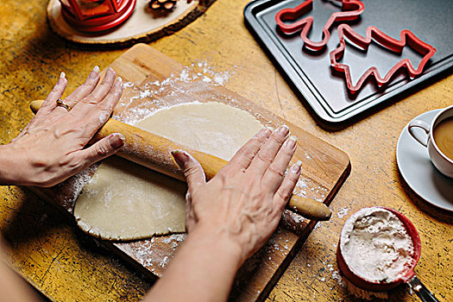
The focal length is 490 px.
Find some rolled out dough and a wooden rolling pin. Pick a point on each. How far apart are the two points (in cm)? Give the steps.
Rolled out dough: pixel (155, 191), depth ≈ 61.1 cm
Wooden rolling pin: pixel (165, 162), depth ≈ 59.3 cm
Gap across the image ≈ 4.0 cm
Depth gap = 61.1 - 59.3 = 1.8 cm
Total distance = √(gap across the image² + depth gap²) = √(4.0² + 1.8²) = 4.4 cm
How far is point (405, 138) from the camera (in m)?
0.638
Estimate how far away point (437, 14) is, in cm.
77.1
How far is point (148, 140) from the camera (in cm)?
60.7
